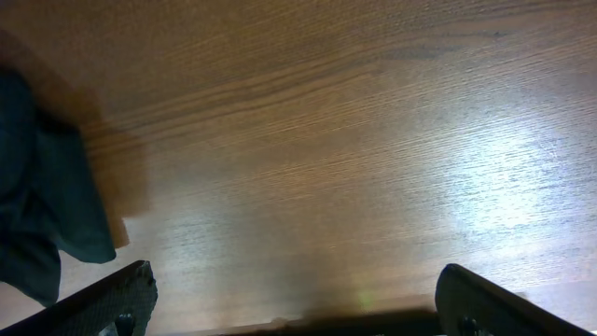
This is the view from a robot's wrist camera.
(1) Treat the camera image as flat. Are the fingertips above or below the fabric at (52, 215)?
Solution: The fingertips appear below the fabric at (52, 215) in the camera image.
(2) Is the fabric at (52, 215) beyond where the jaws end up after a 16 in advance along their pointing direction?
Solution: No
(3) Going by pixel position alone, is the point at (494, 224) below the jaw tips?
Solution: No.
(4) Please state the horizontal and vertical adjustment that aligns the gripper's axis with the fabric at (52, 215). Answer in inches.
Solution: Shift 10.7 in to the left and 4.6 in down.
